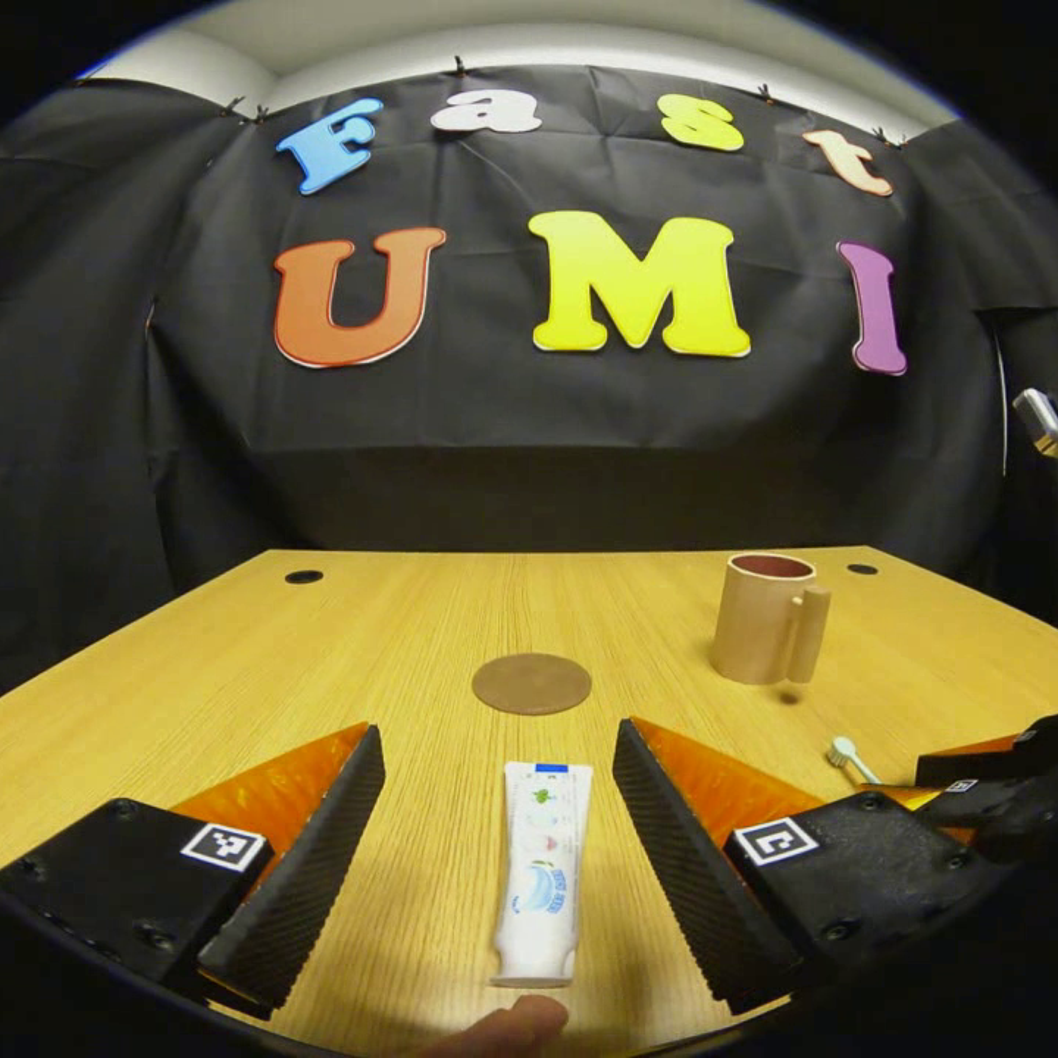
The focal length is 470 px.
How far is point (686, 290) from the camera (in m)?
0.60
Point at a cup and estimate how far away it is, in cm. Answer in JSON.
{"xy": [767, 637], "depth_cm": 29.4}
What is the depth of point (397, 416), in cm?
63.3
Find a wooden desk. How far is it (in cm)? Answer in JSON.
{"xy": [272, 660], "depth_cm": 34.7}
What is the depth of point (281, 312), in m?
0.60
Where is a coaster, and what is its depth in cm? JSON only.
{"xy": [532, 684], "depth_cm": 32.6}
